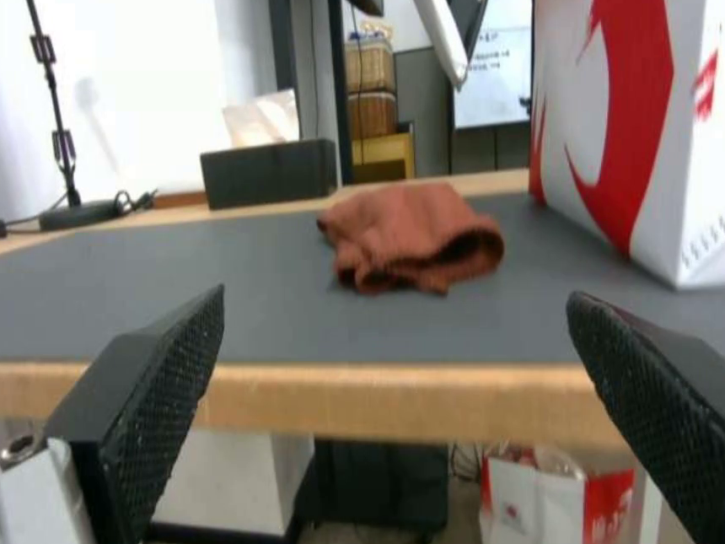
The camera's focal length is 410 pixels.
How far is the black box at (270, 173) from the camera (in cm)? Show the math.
True size ≈ 23.6 cm
Edges: (205, 182), (335, 166)
Apparent size = √((335 - 205)² + (182 - 166)²) = 131 px
Distance from the camera = focal length × true size / apparent size = 410 × 23.6 / 131 = 73.9 cm
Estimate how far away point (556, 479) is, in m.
0.82
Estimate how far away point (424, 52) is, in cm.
253.8
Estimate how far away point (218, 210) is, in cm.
74.8
